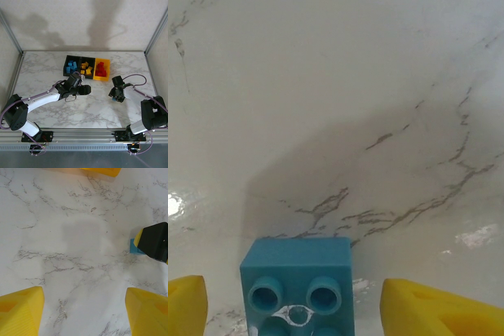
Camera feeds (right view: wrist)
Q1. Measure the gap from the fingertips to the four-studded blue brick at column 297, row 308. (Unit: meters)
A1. approx 0.005 m

